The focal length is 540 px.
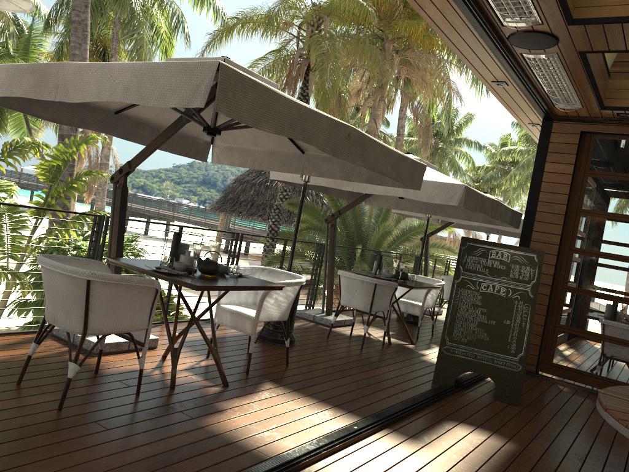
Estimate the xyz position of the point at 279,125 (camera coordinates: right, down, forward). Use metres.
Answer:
(-0.18, -0.50, 2.72)

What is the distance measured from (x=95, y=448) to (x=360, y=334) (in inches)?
176

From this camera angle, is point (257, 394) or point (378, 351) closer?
point (257, 394)

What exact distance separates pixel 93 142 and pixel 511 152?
41.5 m

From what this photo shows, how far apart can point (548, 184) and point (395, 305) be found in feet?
8.07

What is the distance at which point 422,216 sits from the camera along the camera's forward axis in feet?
29.3

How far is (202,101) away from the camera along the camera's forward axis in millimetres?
2360

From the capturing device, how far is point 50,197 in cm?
911

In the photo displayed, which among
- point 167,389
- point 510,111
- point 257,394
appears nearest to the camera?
point 167,389

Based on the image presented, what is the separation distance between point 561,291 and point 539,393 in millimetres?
1397

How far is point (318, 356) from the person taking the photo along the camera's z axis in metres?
5.23

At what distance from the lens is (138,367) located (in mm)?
3937

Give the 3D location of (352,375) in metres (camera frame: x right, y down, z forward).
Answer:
(0.33, 1.32, 4.81)

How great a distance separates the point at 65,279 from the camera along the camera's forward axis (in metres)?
2.99

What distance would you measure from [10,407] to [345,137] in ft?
7.77

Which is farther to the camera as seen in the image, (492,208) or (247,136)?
(492,208)

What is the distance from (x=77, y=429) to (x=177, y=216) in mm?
39792

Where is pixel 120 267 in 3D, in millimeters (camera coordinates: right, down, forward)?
(-1581, 342, 4429)

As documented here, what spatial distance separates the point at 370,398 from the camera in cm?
422

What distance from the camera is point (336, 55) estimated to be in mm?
11734

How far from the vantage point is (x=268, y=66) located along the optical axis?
48.2ft

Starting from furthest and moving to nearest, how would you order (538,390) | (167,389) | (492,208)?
(492,208), (538,390), (167,389)

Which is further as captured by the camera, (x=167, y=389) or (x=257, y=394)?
(x=257, y=394)
